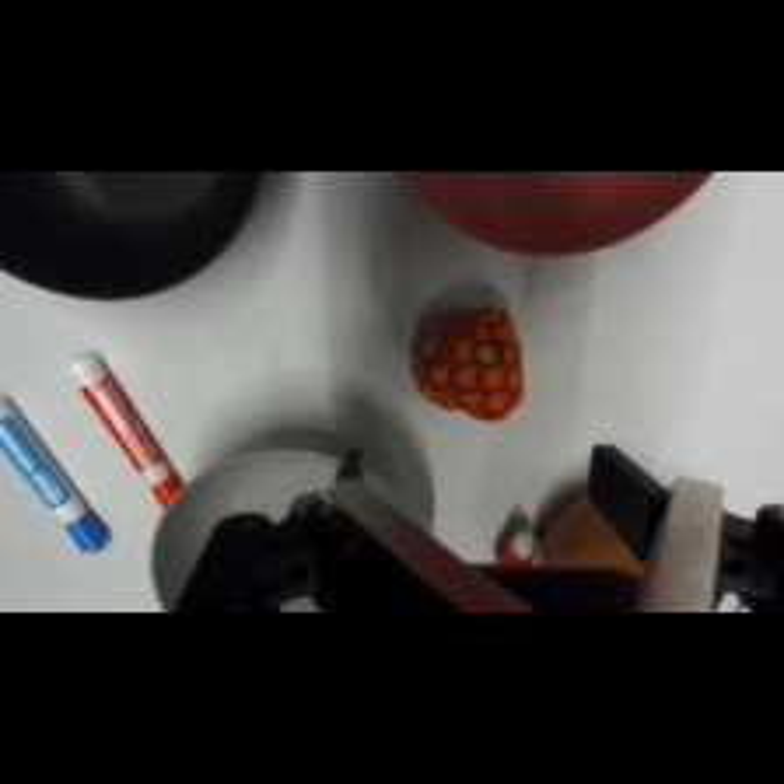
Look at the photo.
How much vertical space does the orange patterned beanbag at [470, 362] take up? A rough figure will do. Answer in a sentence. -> I'd say 6 cm.
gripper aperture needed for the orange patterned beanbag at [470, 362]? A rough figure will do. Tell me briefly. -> Around 5 cm across.
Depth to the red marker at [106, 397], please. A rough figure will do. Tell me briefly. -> 27 cm or so.
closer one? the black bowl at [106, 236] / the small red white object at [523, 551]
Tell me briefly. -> The black bowl, I think.
